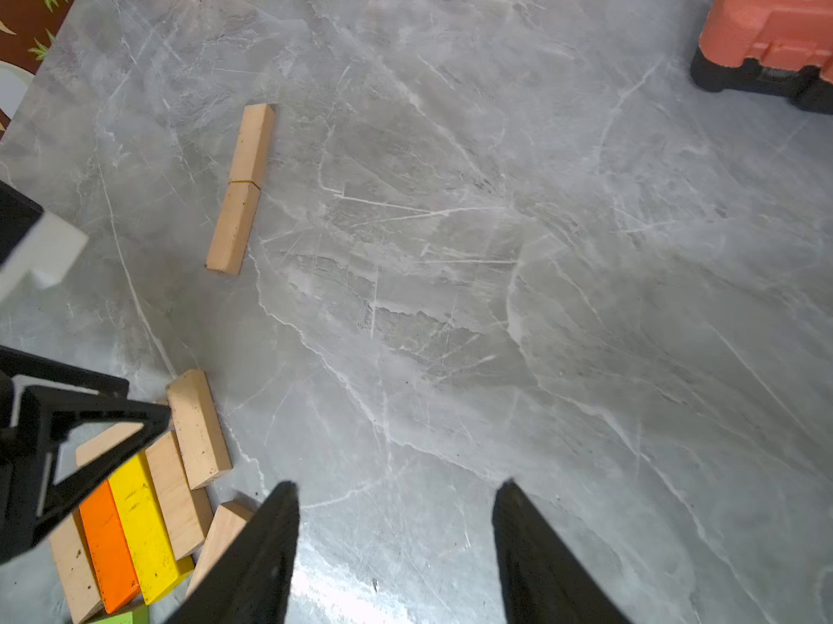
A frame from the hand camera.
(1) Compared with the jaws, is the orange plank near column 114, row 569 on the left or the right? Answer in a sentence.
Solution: To reach the orange plank near column 114, row 569, the hand has to go left.
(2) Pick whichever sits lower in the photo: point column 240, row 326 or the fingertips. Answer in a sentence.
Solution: The fingertips are lower in the photo.
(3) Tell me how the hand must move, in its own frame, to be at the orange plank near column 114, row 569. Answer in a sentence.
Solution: The TCP reaches the orange plank near column 114, row 569 after a tool-frame translation of 19.2 cm to the left, 18.8 cm down and 8.5 cm forward.
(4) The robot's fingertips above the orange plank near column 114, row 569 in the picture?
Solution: Yes.
